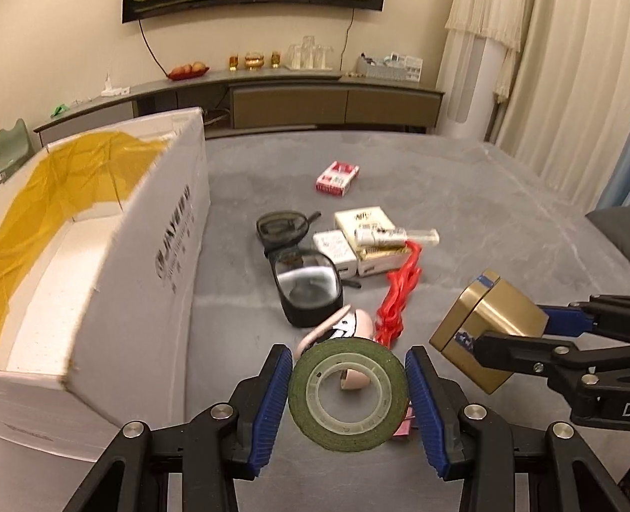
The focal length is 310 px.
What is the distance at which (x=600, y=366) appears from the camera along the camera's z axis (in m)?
0.072

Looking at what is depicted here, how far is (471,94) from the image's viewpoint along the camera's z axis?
1378mm

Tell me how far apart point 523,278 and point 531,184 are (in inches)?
12.58

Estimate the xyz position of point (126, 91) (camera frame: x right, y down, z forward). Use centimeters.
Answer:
(-92.8, -79.4, 112.1)

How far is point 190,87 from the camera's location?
1.160 metres

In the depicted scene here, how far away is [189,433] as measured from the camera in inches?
2.52

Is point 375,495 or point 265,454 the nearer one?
point 265,454

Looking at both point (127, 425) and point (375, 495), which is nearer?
point (127, 425)

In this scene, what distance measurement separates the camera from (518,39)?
3.607 feet

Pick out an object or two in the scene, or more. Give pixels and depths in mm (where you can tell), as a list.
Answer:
- red-and-white card pack (337, 179): 372 mm
- white cardboard box (113, 294): 108 mm
- red plastic chain (398, 299)
- clear-capped tube (396, 235)

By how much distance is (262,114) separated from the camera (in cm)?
131.0

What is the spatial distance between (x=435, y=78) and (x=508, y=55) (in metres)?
0.539

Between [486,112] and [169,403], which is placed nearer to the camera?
[169,403]

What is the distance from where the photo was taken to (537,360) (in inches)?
3.79

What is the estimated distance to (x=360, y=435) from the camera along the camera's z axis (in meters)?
0.097

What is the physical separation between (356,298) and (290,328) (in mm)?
60

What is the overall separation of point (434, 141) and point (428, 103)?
1117 millimetres

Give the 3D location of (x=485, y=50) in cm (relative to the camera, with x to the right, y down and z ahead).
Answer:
(86.6, -112.5, 118.6)
